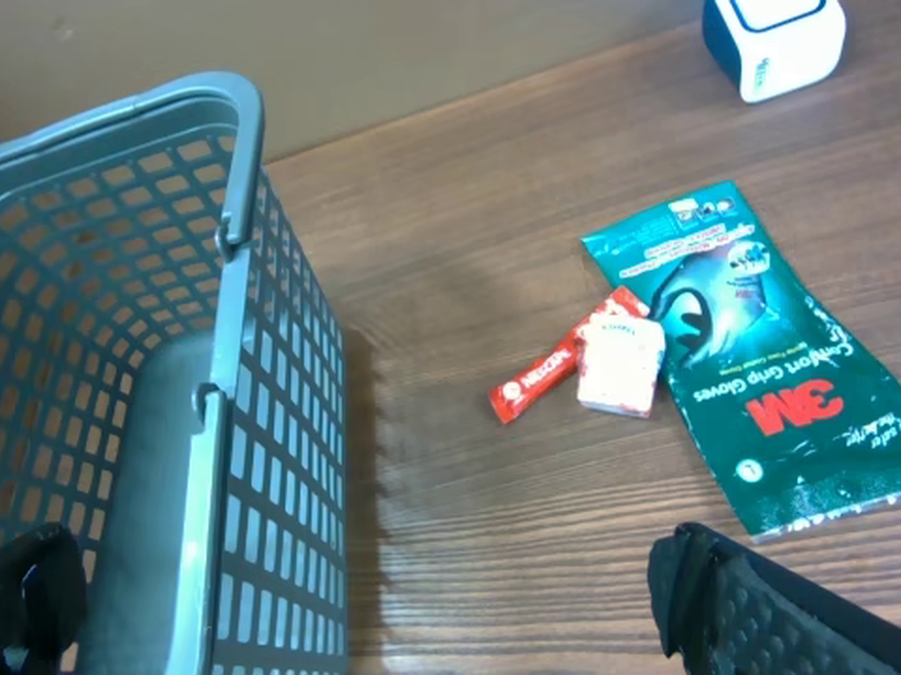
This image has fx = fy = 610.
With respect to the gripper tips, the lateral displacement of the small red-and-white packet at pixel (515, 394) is 12 cm right.
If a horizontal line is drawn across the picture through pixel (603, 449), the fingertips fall below it.
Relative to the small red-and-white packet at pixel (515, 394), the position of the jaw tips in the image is lower.
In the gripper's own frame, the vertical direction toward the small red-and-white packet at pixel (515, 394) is down.
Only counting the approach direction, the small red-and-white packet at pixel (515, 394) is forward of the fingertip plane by 37 cm.
